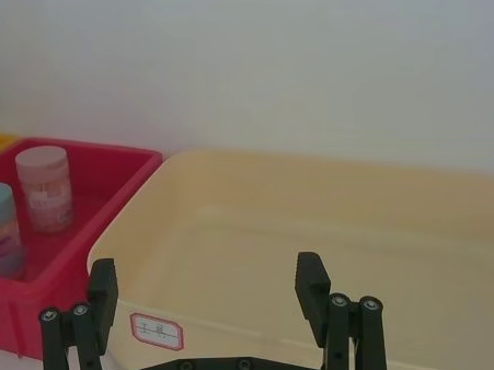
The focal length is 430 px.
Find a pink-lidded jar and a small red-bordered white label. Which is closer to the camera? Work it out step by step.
Pink-lidded jar: pixel (42, 164), depth ≈ 40.9 cm
Small red-bordered white label: pixel (151, 331), depth ≈ 23.6 cm
Depths: 23.6 < 40.9
Answer: small red-bordered white label
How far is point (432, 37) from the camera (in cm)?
36.6
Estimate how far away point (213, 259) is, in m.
0.407
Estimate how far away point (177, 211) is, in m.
0.450
